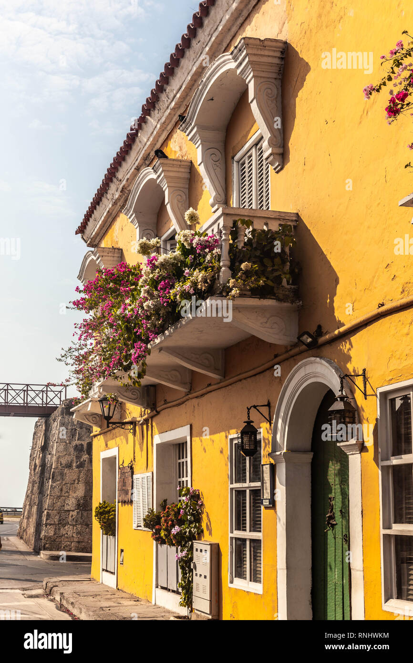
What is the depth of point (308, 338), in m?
6.809
